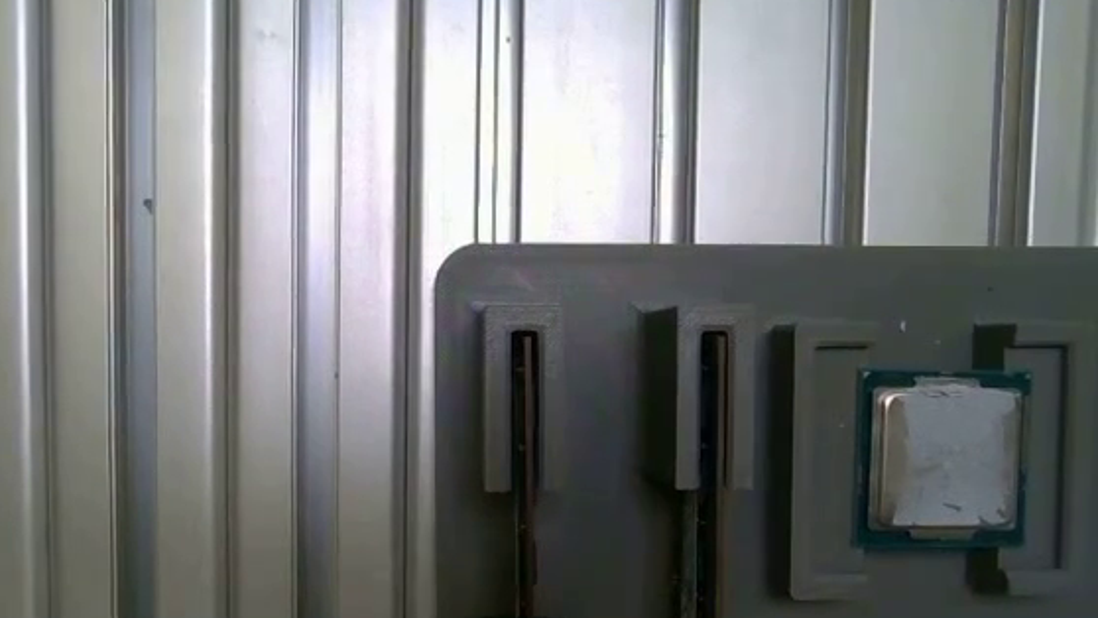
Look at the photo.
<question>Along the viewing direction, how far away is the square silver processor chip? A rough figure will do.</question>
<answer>approx. 16 cm</answer>
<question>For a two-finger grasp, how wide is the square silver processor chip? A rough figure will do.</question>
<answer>approx. 3 cm</answer>
